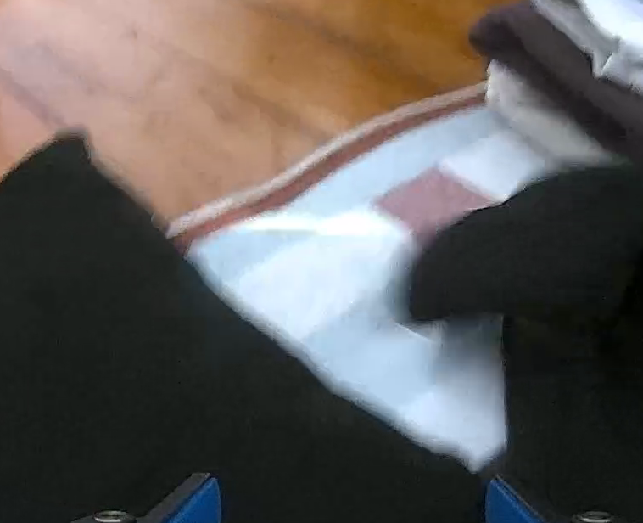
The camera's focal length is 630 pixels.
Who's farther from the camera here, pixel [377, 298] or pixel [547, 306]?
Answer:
pixel [377, 298]
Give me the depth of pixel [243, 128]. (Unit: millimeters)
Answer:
~433 mm
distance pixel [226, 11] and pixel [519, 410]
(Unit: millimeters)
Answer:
~498 mm
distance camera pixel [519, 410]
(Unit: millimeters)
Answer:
~252 mm
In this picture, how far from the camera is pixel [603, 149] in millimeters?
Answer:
~385 mm
